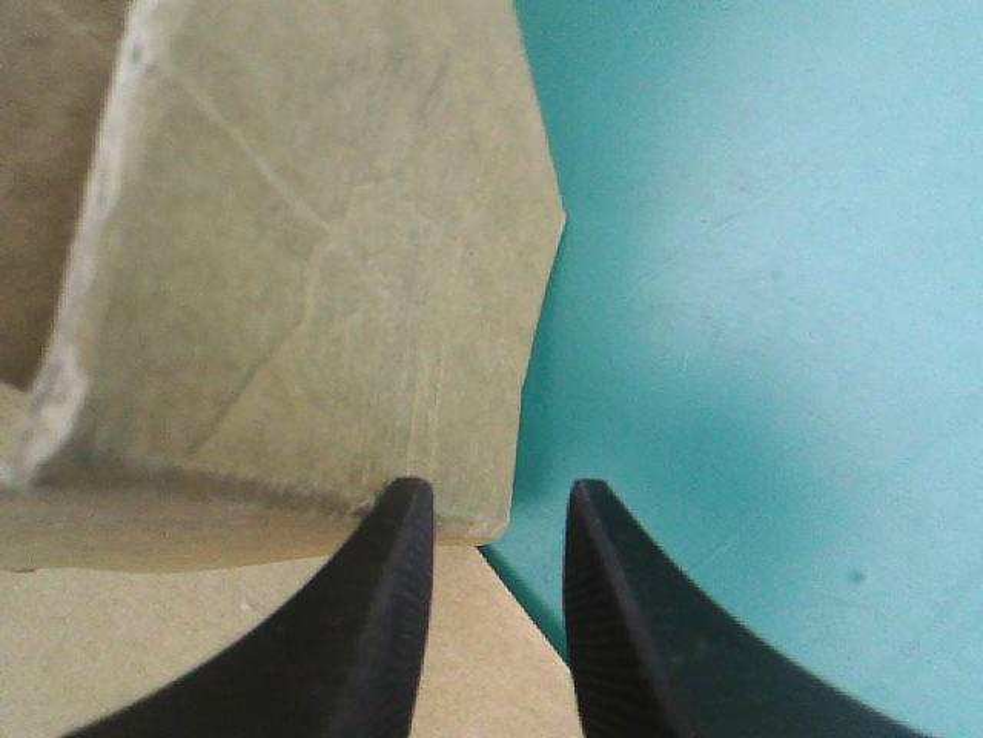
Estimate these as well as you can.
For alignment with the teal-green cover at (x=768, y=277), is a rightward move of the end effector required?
yes
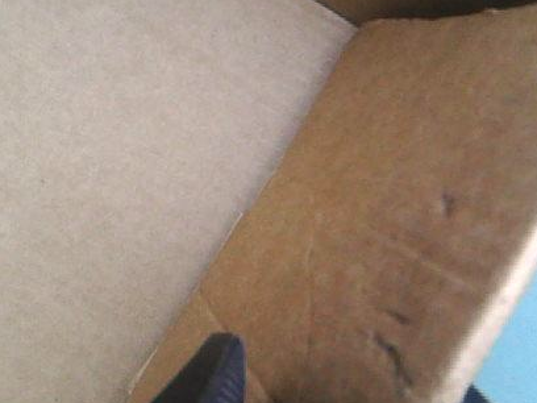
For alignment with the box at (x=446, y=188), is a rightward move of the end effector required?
yes
